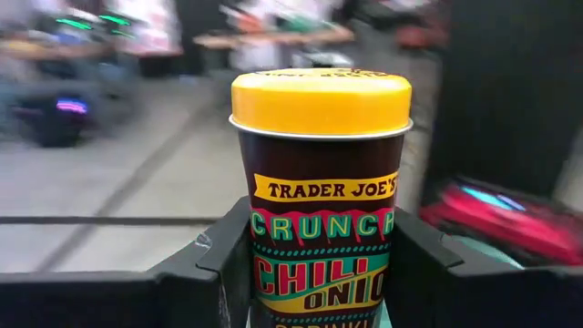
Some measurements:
The surface at column 107, row 76 lies at a distance from the surface at column 319, row 112 of about 3813 mm.
The surface at column 450, row 210 lies at roughly 1117 mm from the camera.
The depth of the surface at column 107, row 76 is 3177 mm.
From the lens, the surface at column 569, row 161 is about 1087 mm away.
From the surface at column 569, row 161 to the surface at column 294, row 162 it is 1449 mm.
Of the surface at column 79, row 225 and the surface at column 132, row 265, the one with the larger depth is the surface at column 79, row 225.
The surface at column 294, row 162 appears at a camera distance of 69 mm.
